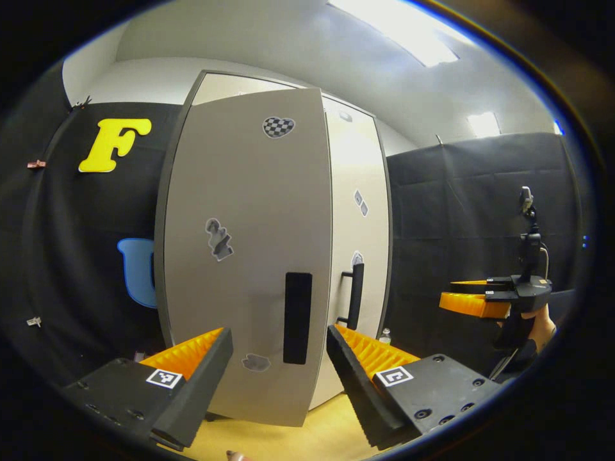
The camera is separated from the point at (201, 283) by 11 inches.
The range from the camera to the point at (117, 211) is 21 inches.
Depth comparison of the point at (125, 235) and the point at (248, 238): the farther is the point at (125, 235).
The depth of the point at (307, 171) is 11 inches.
